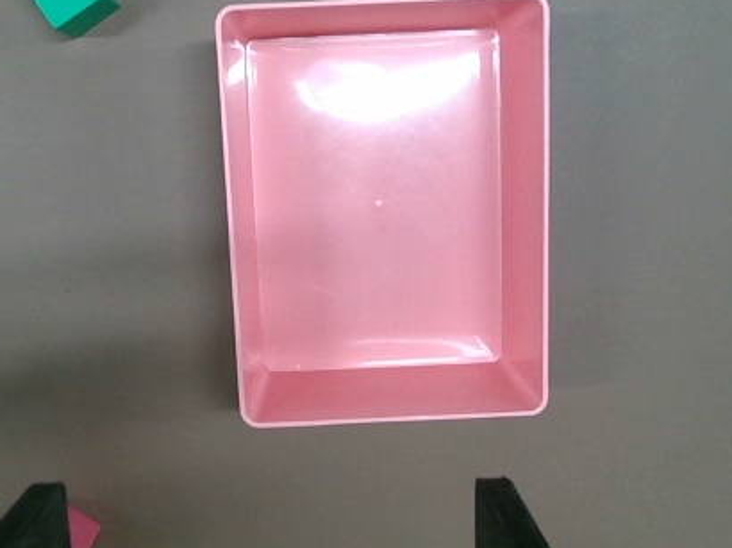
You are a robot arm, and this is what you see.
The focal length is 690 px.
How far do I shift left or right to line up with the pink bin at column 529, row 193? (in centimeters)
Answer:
Right 18.4 cm.
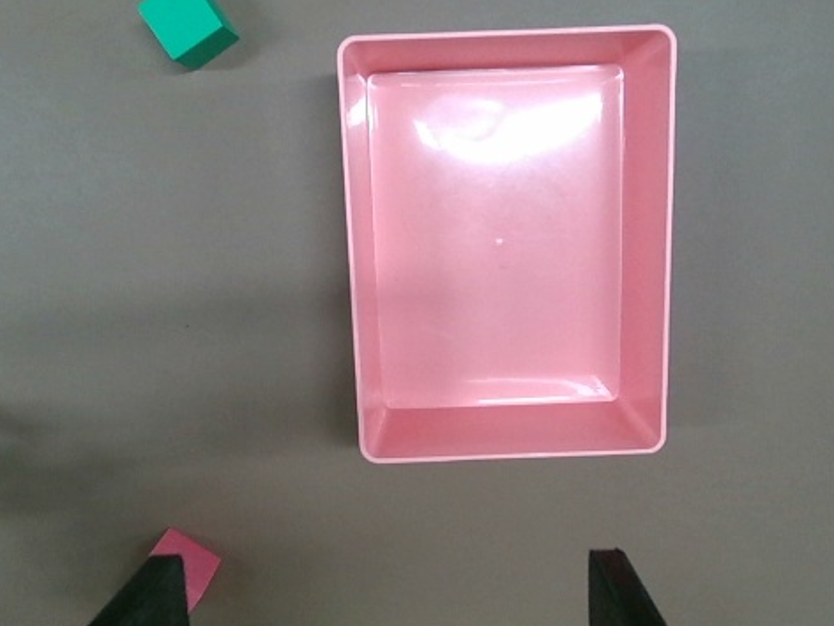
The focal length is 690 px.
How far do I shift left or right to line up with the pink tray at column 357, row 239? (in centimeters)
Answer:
Left 4.7 cm.
